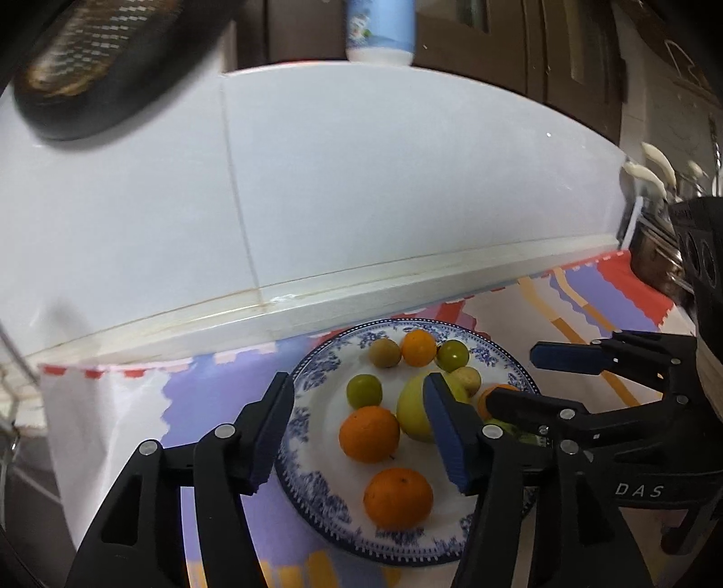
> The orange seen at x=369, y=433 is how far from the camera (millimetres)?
158 millimetres
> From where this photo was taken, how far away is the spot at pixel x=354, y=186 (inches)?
8.3 inches
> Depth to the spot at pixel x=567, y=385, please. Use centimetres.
20.9 centimetres
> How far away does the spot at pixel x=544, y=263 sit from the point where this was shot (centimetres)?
33.2 centimetres
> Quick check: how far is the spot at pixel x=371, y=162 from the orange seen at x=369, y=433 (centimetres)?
19.8 centimetres
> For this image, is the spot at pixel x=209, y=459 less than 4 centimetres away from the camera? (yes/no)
no
